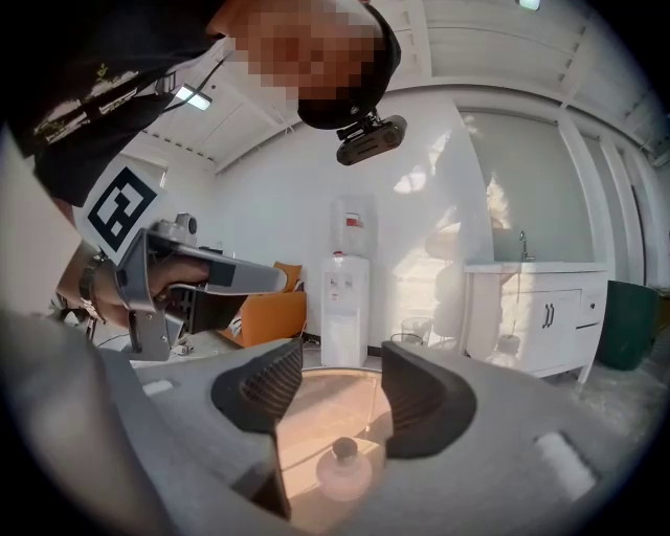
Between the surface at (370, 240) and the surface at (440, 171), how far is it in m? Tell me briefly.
About 0.87 meters apart.

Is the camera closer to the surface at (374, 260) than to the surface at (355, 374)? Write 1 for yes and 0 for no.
0

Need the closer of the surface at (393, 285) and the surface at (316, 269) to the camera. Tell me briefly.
Should be the surface at (393, 285).

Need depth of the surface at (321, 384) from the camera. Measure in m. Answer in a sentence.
It's 0.42 meters away.

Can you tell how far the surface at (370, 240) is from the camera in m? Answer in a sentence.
It's 1.34 meters away.

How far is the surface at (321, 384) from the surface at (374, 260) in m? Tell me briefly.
Around 1.05 meters, point to point.

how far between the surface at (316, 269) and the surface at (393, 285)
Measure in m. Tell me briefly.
Estimated: 0.73 meters.

